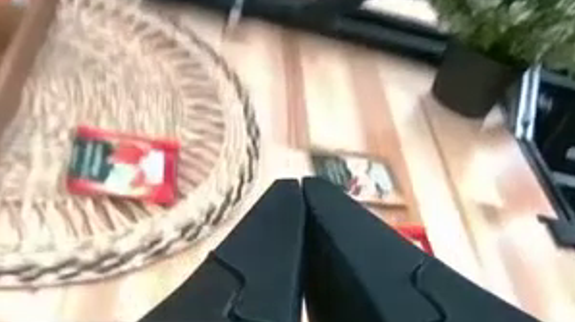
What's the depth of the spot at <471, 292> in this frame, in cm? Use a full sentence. The range from the camera to the spot at <471, 292> is 6.9 centimetres.
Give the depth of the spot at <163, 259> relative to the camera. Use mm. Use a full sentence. Along the camera's viewing axis, the spot at <163, 259> is 405 millimetres out.
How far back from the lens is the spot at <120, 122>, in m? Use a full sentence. In this image, the depth of the spot at <120, 122> is roughly 0.485 metres.
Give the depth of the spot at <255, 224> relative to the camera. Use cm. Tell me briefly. The spot at <255, 224> is at a depth of 8.6 centimetres.
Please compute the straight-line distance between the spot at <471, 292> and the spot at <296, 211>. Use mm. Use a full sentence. The vector from the spot at <471, 292> to the spot at <296, 211> has a length of 29 millimetres.
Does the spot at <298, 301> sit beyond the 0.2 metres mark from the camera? No.
